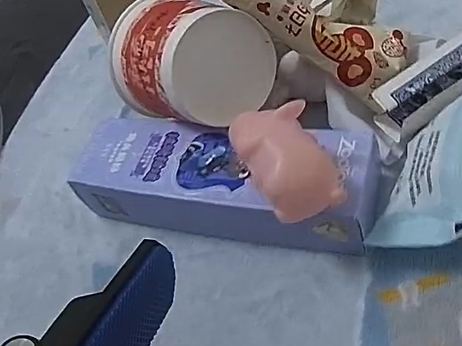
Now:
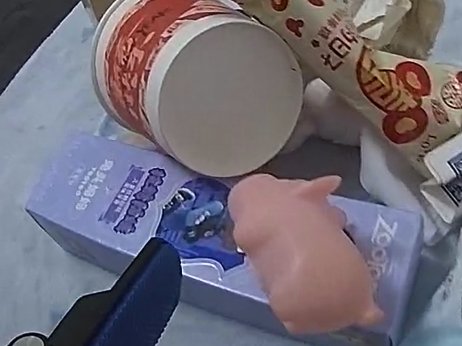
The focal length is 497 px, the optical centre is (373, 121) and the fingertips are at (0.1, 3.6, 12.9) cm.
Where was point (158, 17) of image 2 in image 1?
[162, 16]
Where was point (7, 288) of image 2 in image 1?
[52, 260]
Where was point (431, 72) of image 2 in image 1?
[373, 32]
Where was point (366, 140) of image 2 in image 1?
[329, 91]
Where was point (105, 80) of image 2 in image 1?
[123, 72]
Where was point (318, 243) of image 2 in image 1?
[293, 144]
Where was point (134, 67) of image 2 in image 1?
[148, 54]
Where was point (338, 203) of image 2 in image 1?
[310, 133]
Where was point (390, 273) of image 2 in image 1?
[353, 174]
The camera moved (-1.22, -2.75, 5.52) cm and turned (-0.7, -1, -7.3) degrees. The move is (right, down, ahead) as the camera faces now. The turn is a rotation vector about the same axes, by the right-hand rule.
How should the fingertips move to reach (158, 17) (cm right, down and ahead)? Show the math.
Same point in image 1: (162, 16)
Lens distortion: too large to triangulate
Depth ≈ 16.2 cm
Right of the camera ≈ -7.6 cm
Down from the camera ≈ -3.7 cm
Offset = (right, down, depth) − fingertips = (-7.6, -3.7, 16.2) − (0.1, 3.6, 12.9) = (-7.7, -7.3, 3.3) cm
Between the fingers? no
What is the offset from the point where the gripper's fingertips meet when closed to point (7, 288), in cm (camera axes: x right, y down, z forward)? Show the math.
Same point in image 1: (52, 260)
Lens distortion: too large to triangulate
Depth ≈ 16.9 cm
Right of the camera ≈ -16.5 cm
Down from the camera ≈ 7.5 cm
Offset = (right, down, depth) − fingertips = (-16.5, 7.5, 16.9) − (0.1, 3.6, 12.9) = (-16.6, 3.9, 4.0) cm
Between the fingers? no
